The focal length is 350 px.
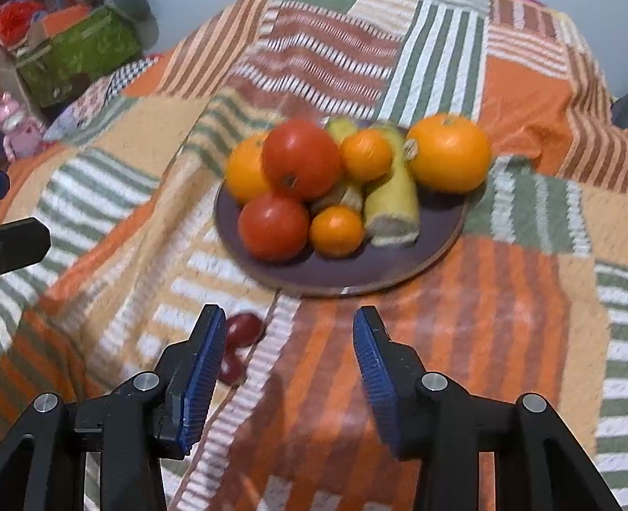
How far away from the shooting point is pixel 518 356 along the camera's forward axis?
17.3 centimetres

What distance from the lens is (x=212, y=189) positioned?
291mm

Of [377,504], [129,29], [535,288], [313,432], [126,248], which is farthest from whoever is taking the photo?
[129,29]

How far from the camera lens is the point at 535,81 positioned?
12.11 inches

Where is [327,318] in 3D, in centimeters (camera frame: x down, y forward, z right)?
(3.8, 21.0, 0.8)

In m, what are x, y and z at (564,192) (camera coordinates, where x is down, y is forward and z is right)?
(-0.048, 0.234, 0.213)

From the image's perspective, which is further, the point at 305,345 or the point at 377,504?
the point at 305,345

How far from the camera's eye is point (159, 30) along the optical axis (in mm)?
1231

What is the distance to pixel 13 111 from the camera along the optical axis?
584 mm

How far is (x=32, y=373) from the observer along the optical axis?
18.0 cm

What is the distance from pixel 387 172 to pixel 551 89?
0.268m

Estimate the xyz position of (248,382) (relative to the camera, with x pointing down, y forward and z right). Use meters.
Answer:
(0.074, 0.189, -0.037)

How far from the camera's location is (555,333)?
0.565 feet

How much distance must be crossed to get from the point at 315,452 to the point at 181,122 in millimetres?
362

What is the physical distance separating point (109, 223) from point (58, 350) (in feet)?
0.434

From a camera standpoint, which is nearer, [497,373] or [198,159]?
[497,373]

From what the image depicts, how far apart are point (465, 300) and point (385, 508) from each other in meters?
0.126

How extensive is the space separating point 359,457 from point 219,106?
320mm

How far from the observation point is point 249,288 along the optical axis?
23.3 cm

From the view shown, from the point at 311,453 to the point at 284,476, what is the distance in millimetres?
18

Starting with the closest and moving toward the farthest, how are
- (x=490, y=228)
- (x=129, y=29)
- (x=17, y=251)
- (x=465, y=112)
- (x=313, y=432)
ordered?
(x=17, y=251)
(x=313, y=432)
(x=490, y=228)
(x=465, y=112)
(x=129, y=29)

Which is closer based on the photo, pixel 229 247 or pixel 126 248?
pixel 229 247

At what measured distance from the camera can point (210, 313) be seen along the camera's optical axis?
10.7 cm
